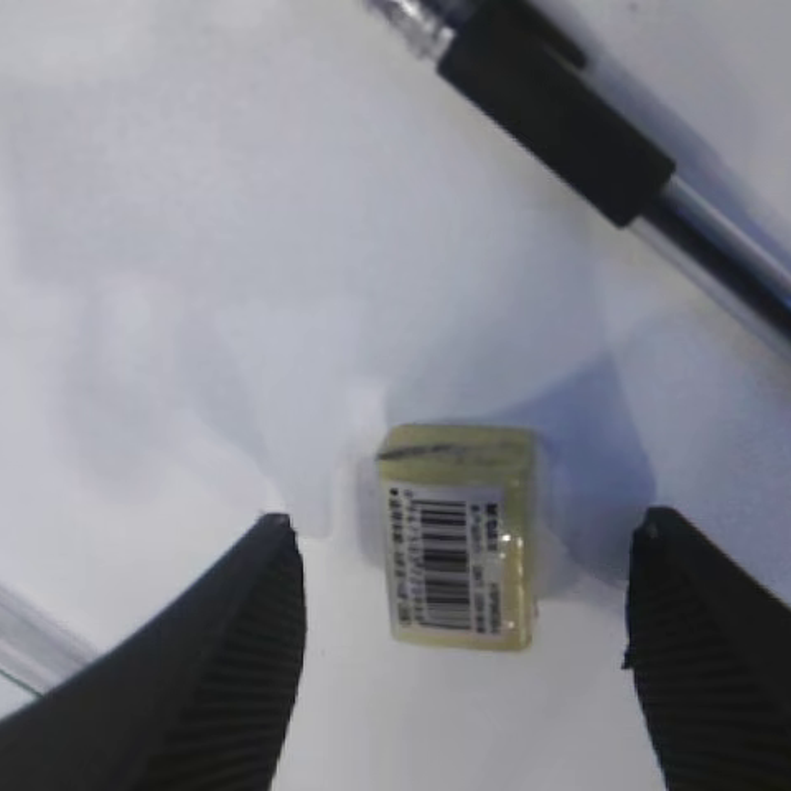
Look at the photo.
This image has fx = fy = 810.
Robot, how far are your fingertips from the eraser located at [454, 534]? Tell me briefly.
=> The eraser located at [454, 534] is 2 mm away.
